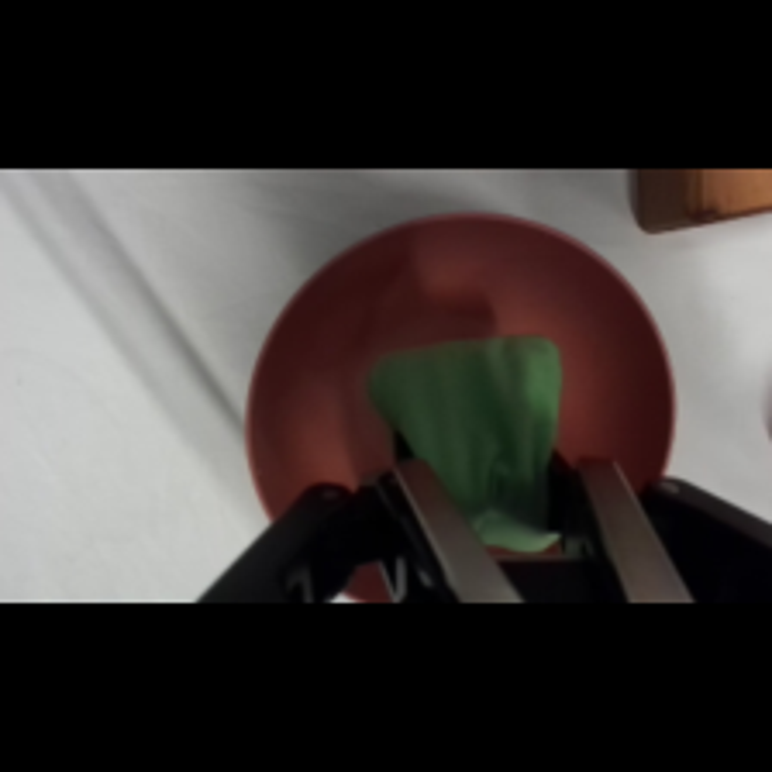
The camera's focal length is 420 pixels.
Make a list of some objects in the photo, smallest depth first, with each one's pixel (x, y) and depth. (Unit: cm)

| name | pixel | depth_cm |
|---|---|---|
| wooden block | [666, 198] | 18.2 |
| red bowl | [311, 418] | 20.5 |

